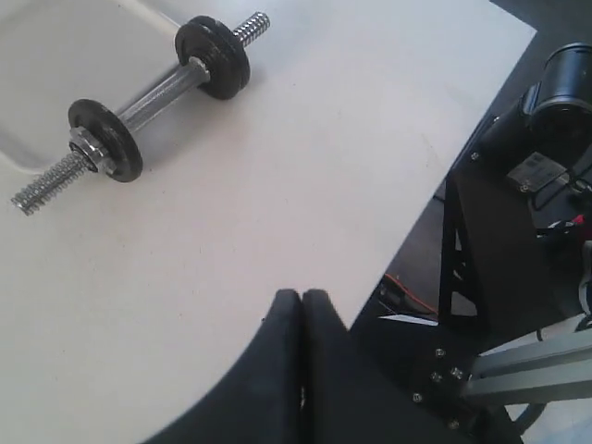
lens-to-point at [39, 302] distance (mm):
441
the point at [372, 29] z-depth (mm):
689
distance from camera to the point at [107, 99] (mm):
539
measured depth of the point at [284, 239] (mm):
510
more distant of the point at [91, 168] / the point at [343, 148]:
point at [343, 148]
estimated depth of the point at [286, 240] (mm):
510
